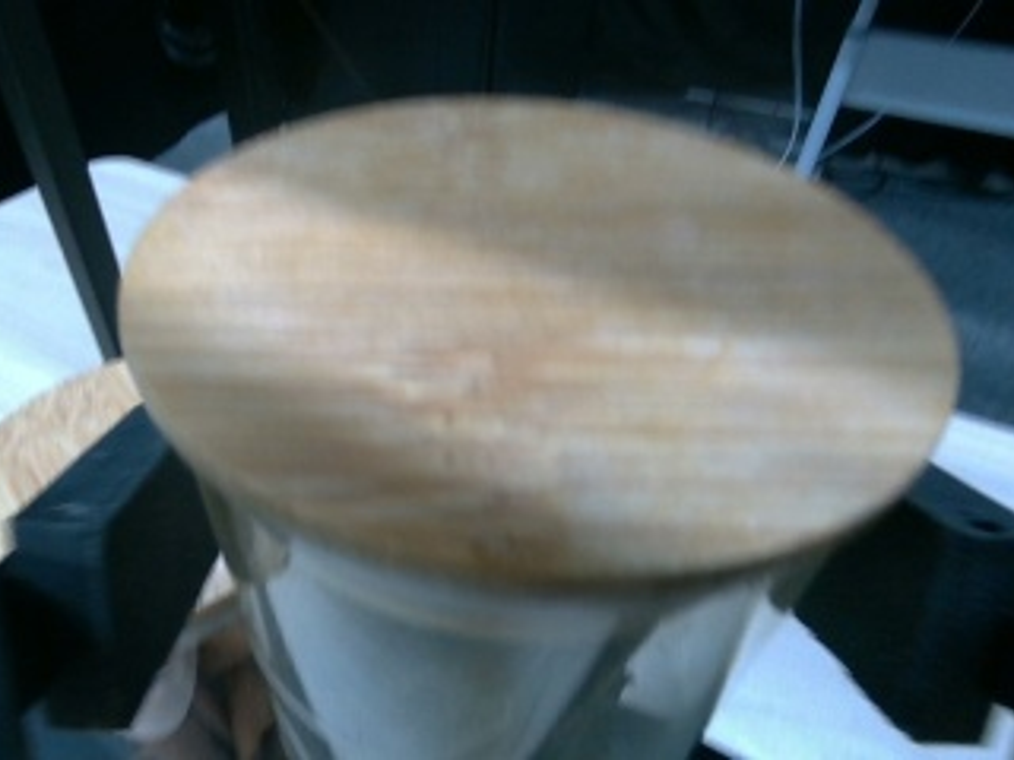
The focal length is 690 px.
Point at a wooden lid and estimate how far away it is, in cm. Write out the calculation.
Location: (537, 346)
Endpoints: (126, 292), (953, 395)
Apparent size = sqrt((953 - 126)^2 + (395 - 292)^2) = 833 px
True size: about 5.8 cm
Distance = focal length * true size / apparent size = 690 * 5.8 / 833 = 4.8 cm
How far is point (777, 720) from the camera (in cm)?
19.4
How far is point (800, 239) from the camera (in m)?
0.056
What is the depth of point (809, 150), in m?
1.594
